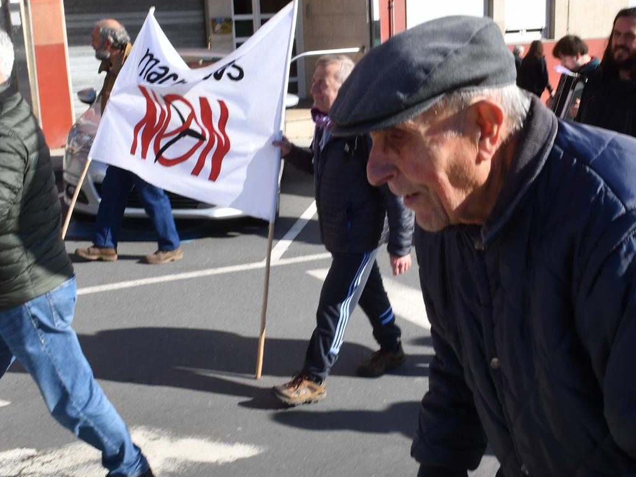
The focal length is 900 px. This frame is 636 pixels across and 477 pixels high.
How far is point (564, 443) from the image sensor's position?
1.52 meters

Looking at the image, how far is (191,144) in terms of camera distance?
17.7 ft

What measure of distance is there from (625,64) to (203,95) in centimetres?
242

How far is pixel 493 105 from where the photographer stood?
151 centimetres

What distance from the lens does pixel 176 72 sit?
5.64 m

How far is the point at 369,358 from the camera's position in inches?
205

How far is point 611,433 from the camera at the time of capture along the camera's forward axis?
56.7 inches

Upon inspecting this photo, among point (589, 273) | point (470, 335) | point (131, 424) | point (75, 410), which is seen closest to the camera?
point (589, 273)

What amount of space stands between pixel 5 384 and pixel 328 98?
7.61 ft

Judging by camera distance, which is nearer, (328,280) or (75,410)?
(75,410)

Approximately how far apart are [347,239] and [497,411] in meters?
2.91

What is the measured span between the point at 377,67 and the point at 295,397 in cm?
336

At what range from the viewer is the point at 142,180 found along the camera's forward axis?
7502 millimetres

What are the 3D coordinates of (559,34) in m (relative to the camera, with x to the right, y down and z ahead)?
(5.29, -4.48, 19.52)

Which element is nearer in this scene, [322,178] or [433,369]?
[433,369]

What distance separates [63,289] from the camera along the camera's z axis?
11.5 feet

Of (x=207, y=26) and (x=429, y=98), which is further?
(x=207, y=26)

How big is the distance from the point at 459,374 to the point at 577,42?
6544 millimetres

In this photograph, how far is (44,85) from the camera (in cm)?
1414

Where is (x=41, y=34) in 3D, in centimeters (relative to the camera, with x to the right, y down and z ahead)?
(-423, -313, 1414)

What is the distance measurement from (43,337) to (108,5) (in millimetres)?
14086

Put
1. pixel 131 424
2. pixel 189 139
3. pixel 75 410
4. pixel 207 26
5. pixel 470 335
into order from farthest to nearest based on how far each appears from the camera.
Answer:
1. pixel 207 26
2. pixel 189 139
3. pixel 131 424
4. pixel 75 410
5. pixel 470 335

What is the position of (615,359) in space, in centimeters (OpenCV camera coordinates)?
(45, 18, 133)
